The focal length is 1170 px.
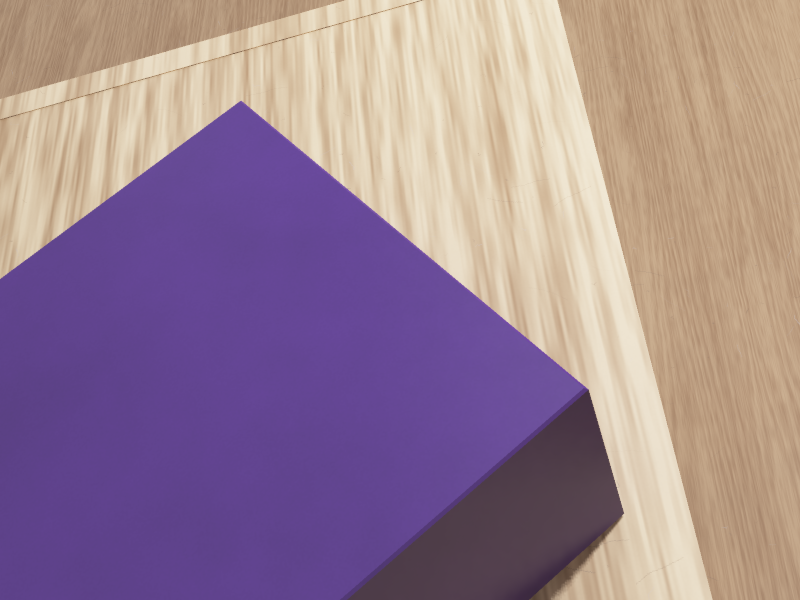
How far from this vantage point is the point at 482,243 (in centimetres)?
42.7

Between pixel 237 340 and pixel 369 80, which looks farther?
pixel 369 80

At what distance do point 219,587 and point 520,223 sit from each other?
0.191 meters

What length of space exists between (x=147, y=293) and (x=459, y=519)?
12.6cm

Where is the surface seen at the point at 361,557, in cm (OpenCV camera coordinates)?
(-0.9, 6.2, 28.4)

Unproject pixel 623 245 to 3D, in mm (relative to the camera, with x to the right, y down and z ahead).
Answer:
(157, -38, 826)

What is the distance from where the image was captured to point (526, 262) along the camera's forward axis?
1.364ft

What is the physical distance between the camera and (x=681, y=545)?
33.8 centimetres

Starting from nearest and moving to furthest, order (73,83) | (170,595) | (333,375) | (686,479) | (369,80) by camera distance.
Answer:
(170,595) → (333,375) → (369,80) → (73,83) → (686,479)

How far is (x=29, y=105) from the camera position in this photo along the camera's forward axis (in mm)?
554

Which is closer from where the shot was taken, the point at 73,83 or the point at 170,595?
the point at 170,595

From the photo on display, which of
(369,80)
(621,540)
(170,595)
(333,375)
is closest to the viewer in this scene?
(170,595)

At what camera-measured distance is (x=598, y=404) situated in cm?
37.3

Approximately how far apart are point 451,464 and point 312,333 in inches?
2.43

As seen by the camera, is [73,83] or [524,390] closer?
[524,390]

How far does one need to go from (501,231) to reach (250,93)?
0.150 meters

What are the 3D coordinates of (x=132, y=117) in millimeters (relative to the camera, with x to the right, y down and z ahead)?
(-120, -82, 528)

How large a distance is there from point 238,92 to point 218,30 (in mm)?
624

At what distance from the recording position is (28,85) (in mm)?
1144

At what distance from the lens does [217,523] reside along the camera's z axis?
11.85 inches

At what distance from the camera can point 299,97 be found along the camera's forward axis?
50.4 cm

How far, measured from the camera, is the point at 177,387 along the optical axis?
0.332m

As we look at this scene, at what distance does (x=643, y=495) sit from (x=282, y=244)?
13.2 centimetres
